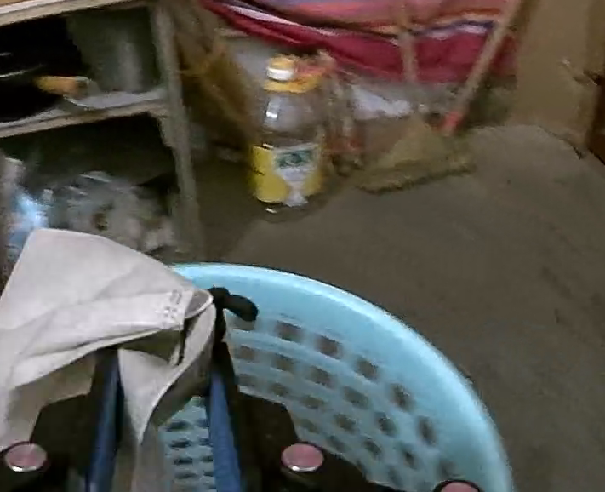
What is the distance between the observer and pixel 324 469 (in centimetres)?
7.8

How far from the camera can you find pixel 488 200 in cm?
121.7

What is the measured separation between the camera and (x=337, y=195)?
120.0 centimetres

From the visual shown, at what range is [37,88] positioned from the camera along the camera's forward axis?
708 millimetres

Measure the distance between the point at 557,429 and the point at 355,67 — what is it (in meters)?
0.927

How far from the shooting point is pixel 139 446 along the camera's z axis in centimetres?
10.7

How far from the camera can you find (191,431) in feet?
1.083

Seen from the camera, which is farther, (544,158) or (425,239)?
(544,158)

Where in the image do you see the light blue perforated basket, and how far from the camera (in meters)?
[362, 369], 0.264 meters

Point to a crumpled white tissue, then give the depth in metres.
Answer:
[91, 334], 0.119 metres

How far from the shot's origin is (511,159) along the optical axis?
4.450 feet

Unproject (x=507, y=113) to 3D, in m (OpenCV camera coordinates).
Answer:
(0.645, -0.382, 1.486)

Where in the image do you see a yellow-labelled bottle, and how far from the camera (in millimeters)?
(289,139), 1050 millimeters

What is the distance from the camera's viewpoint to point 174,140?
0.809m

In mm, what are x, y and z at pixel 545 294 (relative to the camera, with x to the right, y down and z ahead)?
(505, 101, 994)

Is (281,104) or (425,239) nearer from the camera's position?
(281,104)

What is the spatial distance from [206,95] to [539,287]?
0.803m

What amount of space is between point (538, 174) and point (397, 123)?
415mm

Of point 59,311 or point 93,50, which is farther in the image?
point 93,50

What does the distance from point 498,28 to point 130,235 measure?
1.091 metres
